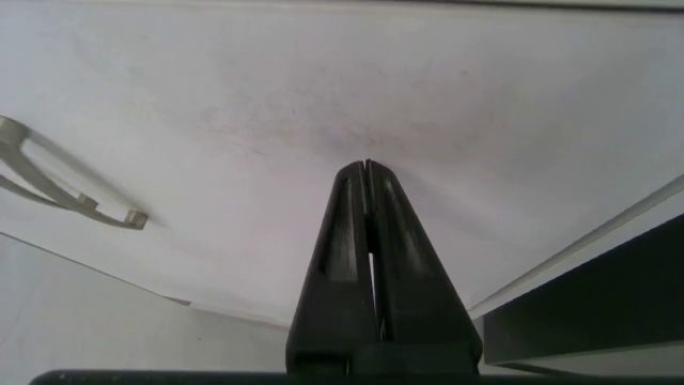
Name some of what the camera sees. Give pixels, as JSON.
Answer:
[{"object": "handles", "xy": [47, 185]}]

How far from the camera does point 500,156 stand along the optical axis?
0.463 ft
